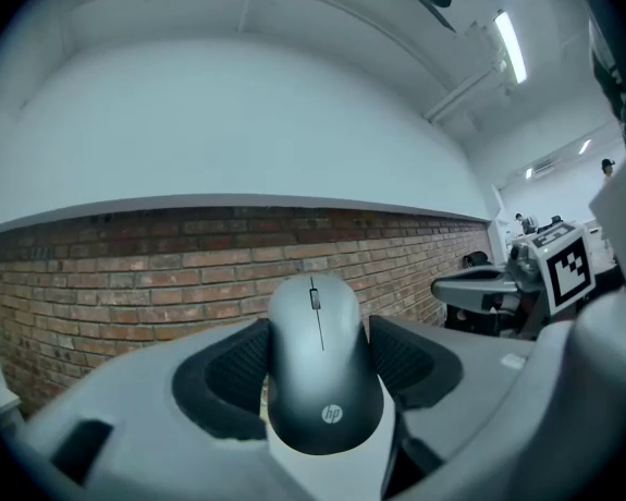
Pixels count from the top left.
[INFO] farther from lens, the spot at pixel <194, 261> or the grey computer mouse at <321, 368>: the spot at pixel <194, 261>
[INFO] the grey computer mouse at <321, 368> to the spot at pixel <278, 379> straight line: 1 in
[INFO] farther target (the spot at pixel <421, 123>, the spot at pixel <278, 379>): the spot at pixel <421, 123>
